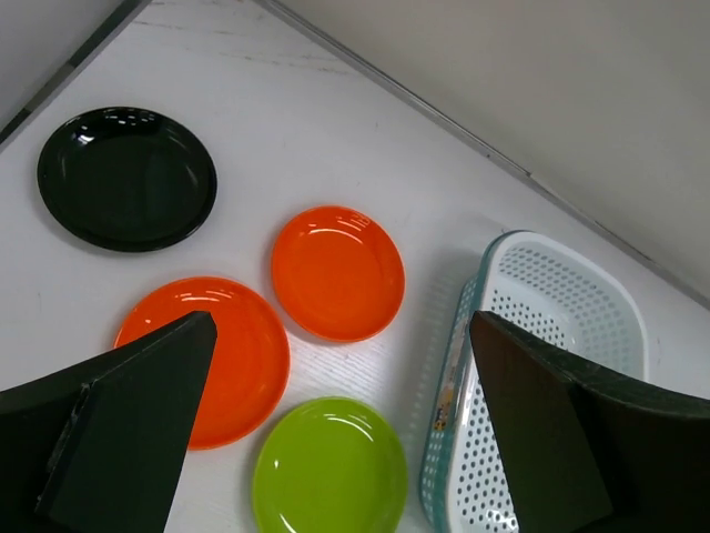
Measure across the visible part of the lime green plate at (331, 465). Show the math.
True span ≈ 14.4 cm
Edges: (257, 465), (405, 465)
Apparent span = 405 - 257 = 148 px
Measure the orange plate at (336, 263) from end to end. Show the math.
True span ≈ 14.7 cm
Edges: (338, 207), (338, 340)
Apparent span = 340 - 207 = 133 px
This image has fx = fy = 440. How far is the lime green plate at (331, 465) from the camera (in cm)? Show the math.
Distance from the camera = focal length × true span / apparent span = 440 × 14.4 / 148 = 42.8 cm
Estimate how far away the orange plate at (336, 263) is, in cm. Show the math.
Distance from the camera = focal length × true span / apparent span = 440 × 14.7 / 133 = 48.6 cm
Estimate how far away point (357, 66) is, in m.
0.59
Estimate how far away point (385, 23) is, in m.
0.55
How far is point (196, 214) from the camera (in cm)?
42.0
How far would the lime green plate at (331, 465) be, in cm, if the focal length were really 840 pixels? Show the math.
Distance from the camera = focal length × true span / apparent span = 840 × 14.4 / 148 = 81.7 cm
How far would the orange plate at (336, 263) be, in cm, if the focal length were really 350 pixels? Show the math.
Distance from the camera = focal length × true span / apparent span = 350 × 14.7 / 133 = 38.7 cm
